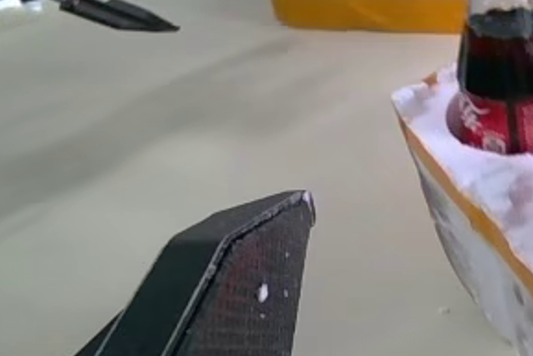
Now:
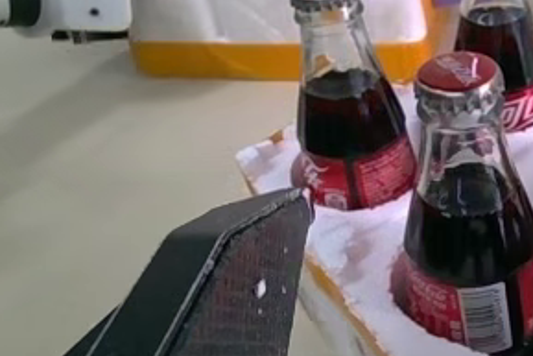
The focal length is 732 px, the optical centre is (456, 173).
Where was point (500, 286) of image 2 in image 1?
out of view
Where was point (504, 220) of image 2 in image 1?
out of view
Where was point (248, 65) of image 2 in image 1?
[386, 16]
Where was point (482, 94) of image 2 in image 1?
out of view
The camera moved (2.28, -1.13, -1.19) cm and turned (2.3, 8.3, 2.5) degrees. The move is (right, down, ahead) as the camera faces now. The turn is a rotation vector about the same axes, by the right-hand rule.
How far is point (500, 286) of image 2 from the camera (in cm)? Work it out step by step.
Match in image 1: out of view, so can't triangulate
Depth ≈ 24.8 cm
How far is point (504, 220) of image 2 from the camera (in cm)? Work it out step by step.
Match in image 1: out of view, so can't triangulate
Depth ≈ 24.2 cm
